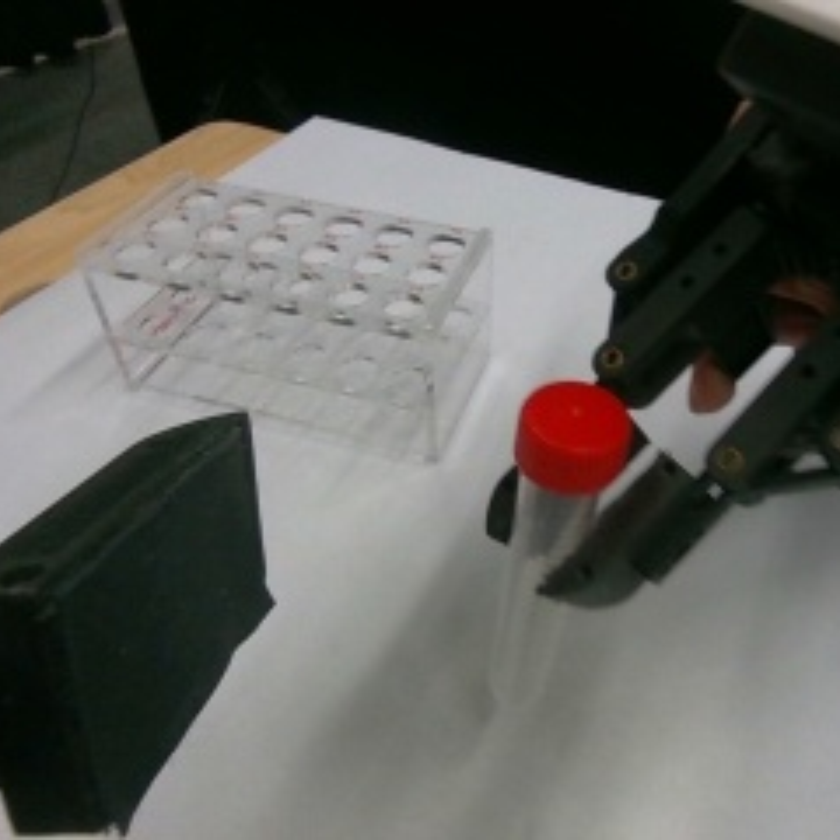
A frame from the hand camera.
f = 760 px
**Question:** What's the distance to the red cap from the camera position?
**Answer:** 13.9 centimeters.

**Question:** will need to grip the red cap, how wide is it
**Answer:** 2.0 centimeters.

